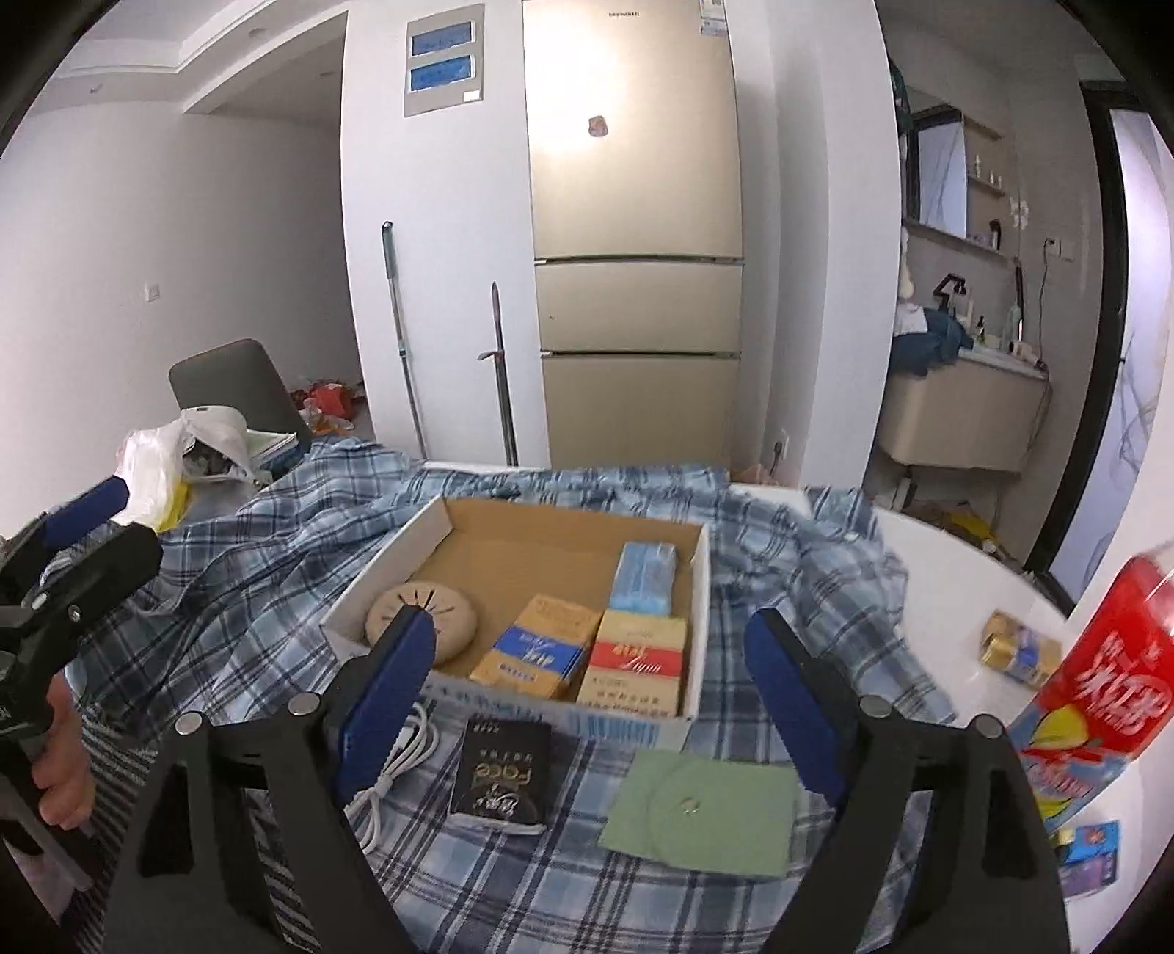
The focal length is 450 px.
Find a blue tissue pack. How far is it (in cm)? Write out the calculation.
Location: (646, 577)
Edges: (615, 574), (673, 581)
Size in the image = √((673 - 615)² + (581 - 574)²) = 58 px
Actual size ≈ 4.3 cm
Distance = focal length · actual size / size in the image = 450 · 4.3 / 58 = 33.4 cm
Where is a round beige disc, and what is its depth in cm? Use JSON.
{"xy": [456, 617], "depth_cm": 29.7}
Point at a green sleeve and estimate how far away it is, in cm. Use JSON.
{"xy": [705, 808], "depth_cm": 18.5}
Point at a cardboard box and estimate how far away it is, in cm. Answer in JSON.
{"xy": [389, 566], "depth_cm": 32.9}
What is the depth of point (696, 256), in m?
0.97
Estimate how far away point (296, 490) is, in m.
0.44
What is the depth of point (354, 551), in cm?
39.2
